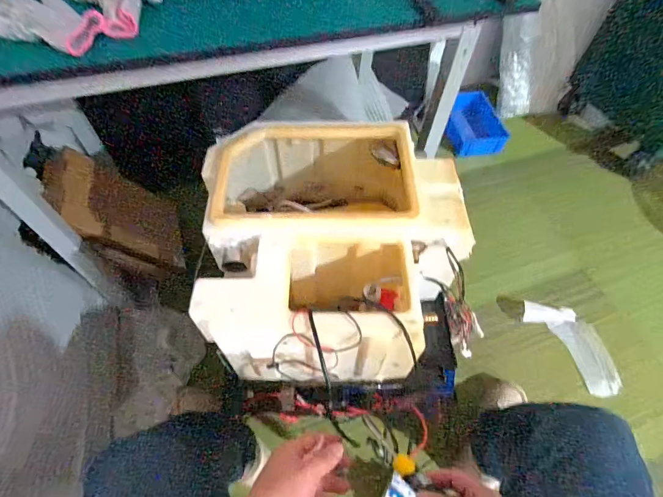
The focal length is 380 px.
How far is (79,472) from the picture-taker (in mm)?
571

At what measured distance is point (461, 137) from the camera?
60.64 inches

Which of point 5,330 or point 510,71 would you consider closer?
point 5,330

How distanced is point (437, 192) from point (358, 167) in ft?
0.859

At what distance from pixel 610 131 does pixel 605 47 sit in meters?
0.321

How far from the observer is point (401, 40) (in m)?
0.707

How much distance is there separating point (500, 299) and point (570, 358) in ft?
0.766

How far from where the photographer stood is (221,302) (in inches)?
17.77

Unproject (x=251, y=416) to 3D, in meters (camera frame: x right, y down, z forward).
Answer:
(-0.188, 0.397, 0.891)

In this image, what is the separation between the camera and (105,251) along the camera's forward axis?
93.1 centimetres

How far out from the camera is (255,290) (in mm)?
468

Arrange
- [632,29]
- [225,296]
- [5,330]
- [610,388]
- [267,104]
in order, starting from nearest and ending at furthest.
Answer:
[225,296]
[5,330]
[610,388]
[267,104]
[632,29]

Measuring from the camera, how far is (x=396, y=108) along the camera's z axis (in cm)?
128.3

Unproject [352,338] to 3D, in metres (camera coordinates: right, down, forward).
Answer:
(0.026, 0.108, 0.454)

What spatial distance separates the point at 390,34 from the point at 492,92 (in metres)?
1.129

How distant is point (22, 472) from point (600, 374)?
124.7 cm

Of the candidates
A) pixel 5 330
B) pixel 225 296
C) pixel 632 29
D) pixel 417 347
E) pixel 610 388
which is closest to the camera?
pixel 225 296

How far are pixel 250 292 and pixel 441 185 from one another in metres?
0.321

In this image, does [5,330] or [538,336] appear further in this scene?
[538,336]

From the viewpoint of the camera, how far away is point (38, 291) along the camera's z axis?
0.763 metres

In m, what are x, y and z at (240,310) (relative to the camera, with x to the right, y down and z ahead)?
(-0.110, 0.075, 0.459)

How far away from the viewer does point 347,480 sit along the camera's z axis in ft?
2.916
